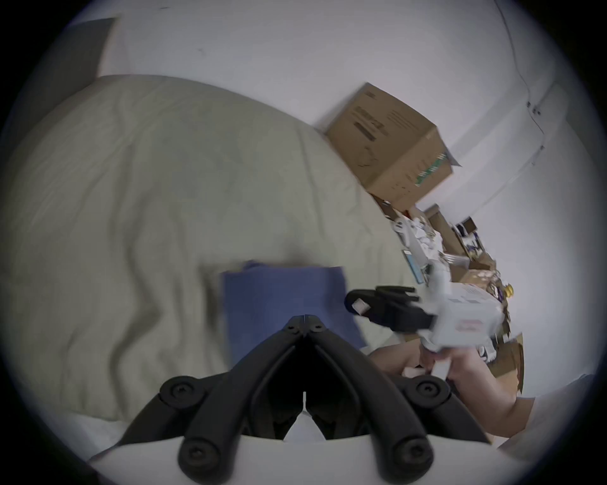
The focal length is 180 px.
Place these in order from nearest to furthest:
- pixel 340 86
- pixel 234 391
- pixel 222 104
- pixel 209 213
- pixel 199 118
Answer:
1. pixel 234 391
2. pixel 209 213
3. pixel 199 118
4. pixel 222 104
5. pixel 340 86

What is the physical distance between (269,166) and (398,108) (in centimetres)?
82.3

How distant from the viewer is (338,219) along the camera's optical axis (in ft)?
1.637

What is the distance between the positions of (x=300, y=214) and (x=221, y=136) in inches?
12.03

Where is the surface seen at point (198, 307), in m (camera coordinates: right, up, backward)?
(-0.128, -0.078, -0.185)

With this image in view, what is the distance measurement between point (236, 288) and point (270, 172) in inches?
12.56

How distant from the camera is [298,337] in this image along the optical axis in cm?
8.3

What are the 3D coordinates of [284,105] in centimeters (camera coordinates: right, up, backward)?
(-11.6, 83.1, -87.9)

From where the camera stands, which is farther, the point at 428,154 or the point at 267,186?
the point at 428,154

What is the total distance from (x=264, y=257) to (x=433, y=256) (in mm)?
925

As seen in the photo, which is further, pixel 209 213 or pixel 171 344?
pixel 209 213

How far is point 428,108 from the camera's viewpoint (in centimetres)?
100.9

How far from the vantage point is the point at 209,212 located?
0.265 m

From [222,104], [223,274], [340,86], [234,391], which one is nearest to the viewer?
[234,391]

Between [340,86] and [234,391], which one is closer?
[234,391]

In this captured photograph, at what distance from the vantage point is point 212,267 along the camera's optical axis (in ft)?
0.733

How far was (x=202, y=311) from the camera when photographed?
0.609 ft

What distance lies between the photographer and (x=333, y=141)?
105.9cm

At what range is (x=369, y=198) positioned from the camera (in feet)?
2.701

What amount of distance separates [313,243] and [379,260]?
265 millimetres

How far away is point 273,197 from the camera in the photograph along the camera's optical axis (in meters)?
0.379

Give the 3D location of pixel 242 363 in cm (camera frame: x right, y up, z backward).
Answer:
(-2.5, -5.0, -6.1)

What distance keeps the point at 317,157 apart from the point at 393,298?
651mm
